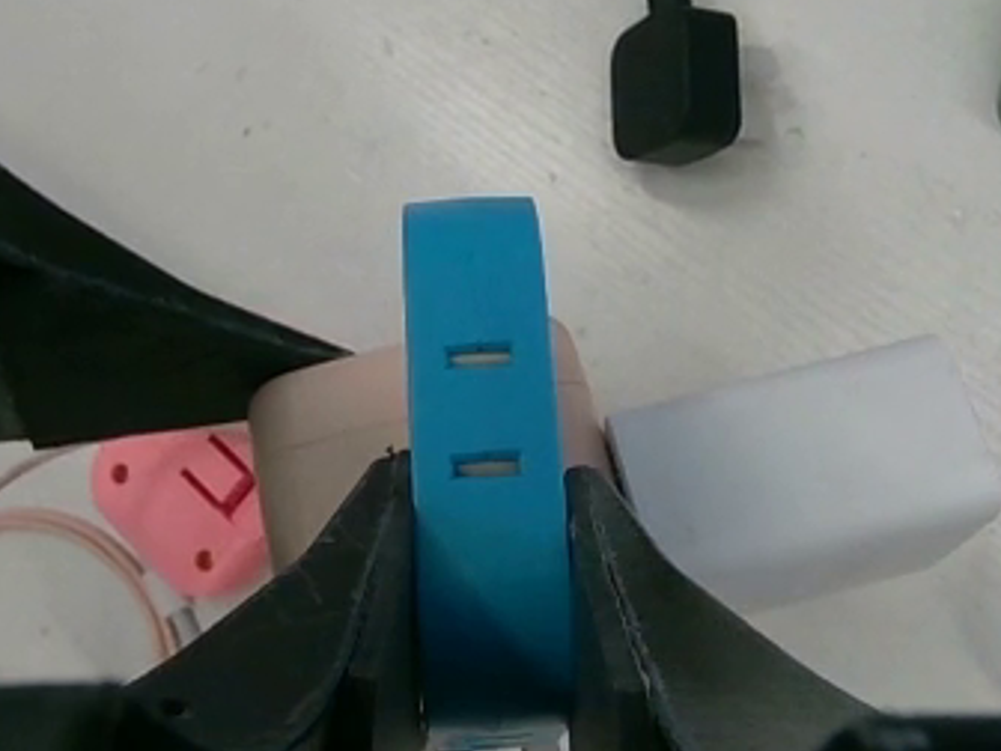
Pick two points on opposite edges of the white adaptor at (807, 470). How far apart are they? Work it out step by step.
True span ≈ 3.8 cm
Edges: (783, 373), (837, 587)
Span in the image = √((837 − 783)² + (587 − 373)²) = 221 px
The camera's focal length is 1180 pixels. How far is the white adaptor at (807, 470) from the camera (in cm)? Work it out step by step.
Depth = focal length × true span / span in the image = 1180 × 3.8 / 221 = 20.3 cm
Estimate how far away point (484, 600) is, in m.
0.122
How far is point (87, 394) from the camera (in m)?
0.186
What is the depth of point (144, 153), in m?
0.357
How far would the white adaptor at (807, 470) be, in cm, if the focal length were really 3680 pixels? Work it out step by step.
Depth = focal length × true span / span in the image = 3680 × 3.8 / 221 = 63.3 cm
